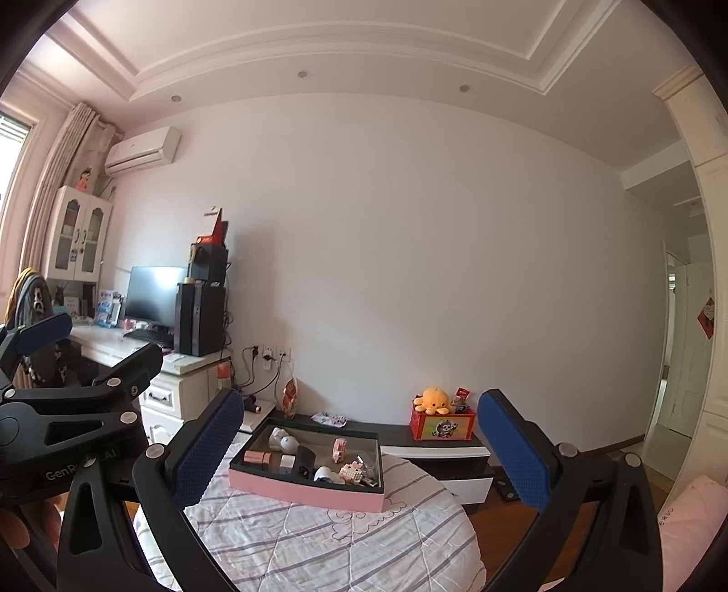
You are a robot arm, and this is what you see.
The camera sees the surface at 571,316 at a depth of 61.4 in.
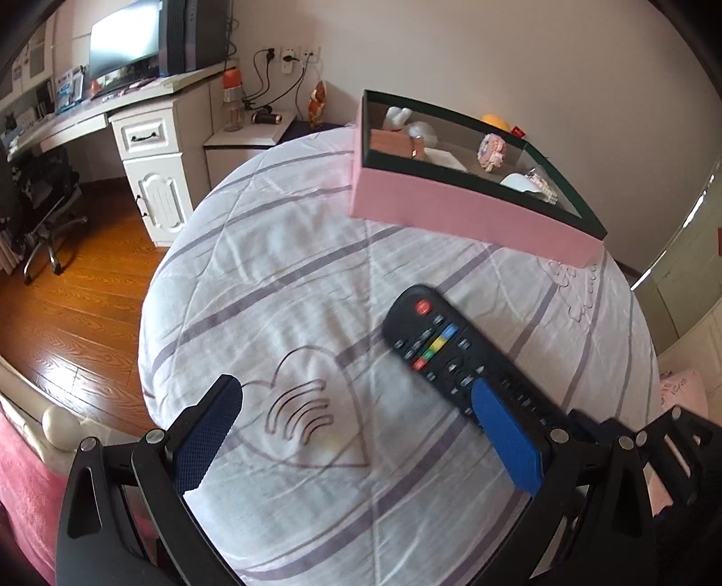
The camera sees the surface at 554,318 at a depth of 7.5 in.
